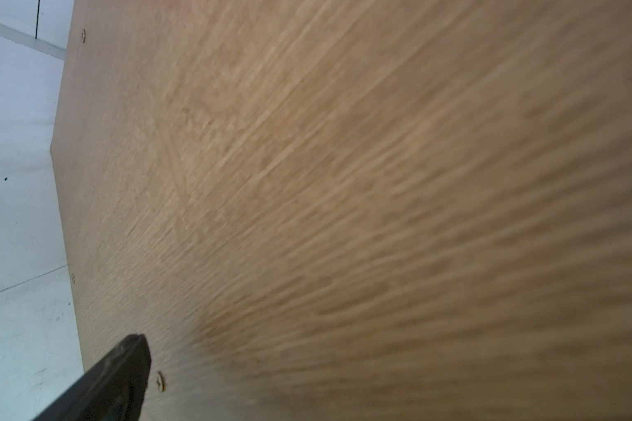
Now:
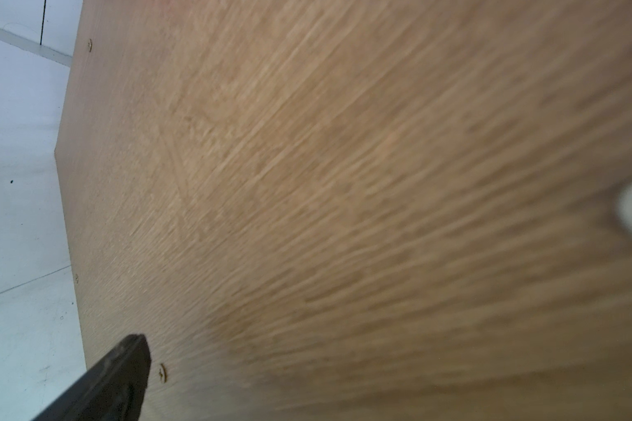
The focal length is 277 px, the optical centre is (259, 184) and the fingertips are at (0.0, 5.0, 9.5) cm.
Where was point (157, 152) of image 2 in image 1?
[153, 147]
